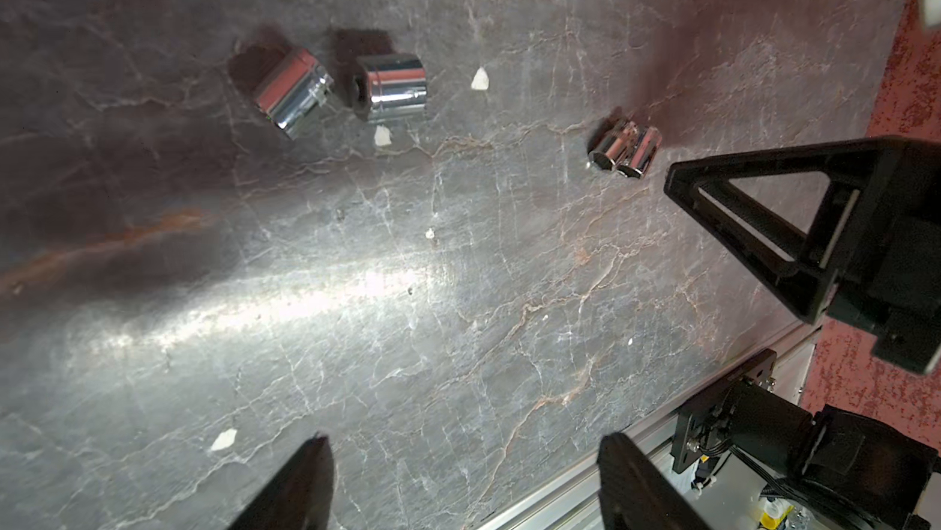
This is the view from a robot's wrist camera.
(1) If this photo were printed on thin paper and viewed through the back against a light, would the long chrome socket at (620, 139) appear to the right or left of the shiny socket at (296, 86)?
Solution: left
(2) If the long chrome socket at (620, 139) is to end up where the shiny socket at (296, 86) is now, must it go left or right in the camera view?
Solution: left
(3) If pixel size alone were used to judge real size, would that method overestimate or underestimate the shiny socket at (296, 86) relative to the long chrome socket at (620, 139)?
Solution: overestimate
